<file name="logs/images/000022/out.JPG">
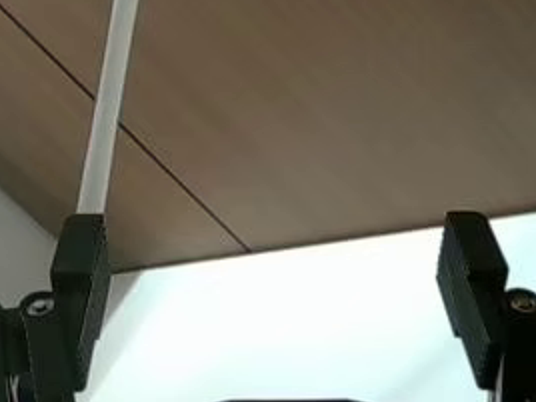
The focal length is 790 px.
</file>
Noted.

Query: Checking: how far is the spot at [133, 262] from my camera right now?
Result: 87.3 centimetres.
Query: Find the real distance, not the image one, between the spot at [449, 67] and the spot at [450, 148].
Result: 6.4 centimetres.
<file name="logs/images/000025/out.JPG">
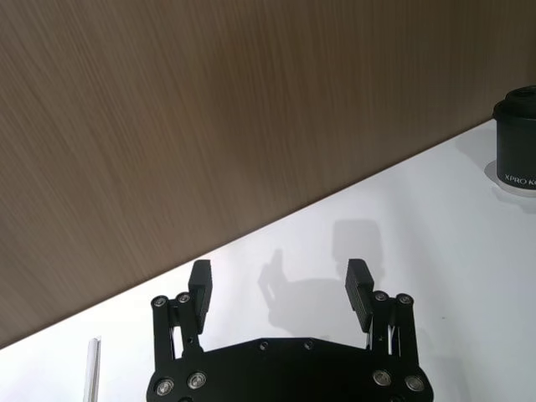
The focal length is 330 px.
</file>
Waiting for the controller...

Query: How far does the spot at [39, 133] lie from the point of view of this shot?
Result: 28.4 centimetres.
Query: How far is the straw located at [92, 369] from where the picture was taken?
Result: 28.5 centimetres.
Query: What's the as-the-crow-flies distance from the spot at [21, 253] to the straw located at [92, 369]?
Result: 13.1 centimetres.
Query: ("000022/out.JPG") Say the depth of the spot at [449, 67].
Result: 42.4 centimetres.
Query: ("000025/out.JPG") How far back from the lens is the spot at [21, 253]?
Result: 31.3 centimetres.
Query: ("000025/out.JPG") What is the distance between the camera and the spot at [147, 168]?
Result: 33.7 centimetres.
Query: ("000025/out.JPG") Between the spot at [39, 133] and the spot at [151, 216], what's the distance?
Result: 12.8 centimetres.
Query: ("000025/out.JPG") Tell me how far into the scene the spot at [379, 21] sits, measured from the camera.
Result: 39.5 centimetres.
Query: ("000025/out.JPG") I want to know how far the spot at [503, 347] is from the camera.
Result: 23.1 centimetres.
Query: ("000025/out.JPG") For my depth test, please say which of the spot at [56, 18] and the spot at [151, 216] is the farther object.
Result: The spot at [151, 216].
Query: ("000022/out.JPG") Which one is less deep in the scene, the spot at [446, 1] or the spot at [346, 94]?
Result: The spot at [446, 1].
